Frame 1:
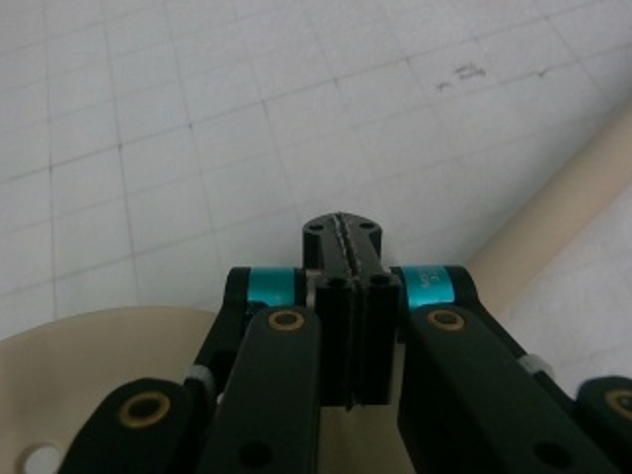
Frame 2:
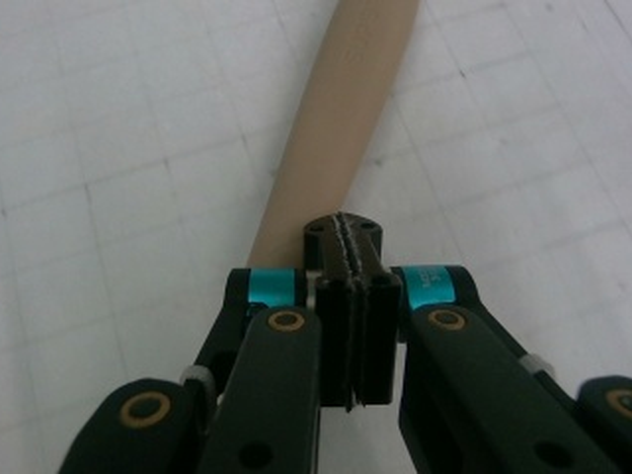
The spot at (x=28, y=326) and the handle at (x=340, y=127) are 95 millimeters apart.
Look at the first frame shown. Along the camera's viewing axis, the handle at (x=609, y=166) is 109 millimeters out.
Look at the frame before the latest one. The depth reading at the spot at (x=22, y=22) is 158 millimeters.
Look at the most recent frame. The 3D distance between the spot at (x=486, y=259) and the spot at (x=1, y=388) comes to 130 millimeters.
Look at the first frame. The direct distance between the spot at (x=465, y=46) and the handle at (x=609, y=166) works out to 55 millimeters.
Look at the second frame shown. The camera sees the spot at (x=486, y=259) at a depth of 117 millimeters.
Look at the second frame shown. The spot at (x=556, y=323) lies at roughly 113 millimeters from the camera.
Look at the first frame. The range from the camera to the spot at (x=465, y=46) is 134 millimeters.
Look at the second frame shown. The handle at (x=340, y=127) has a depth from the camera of 100 millimeters.
